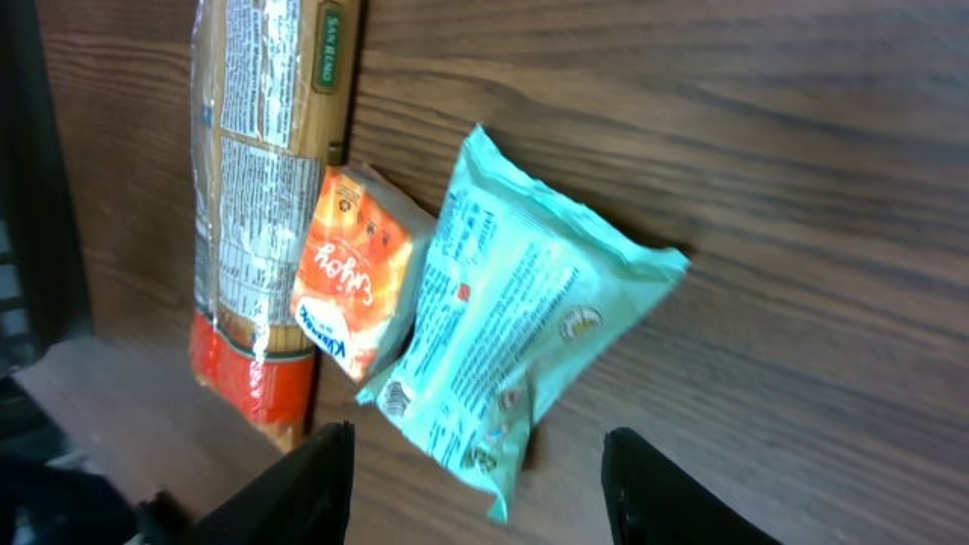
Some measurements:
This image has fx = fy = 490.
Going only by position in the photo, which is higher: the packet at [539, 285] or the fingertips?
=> the packet at [539, 285]
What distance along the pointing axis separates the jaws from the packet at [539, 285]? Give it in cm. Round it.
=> 6
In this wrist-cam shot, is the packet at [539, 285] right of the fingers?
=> yes
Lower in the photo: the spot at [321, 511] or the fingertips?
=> the spot at [321, 511]
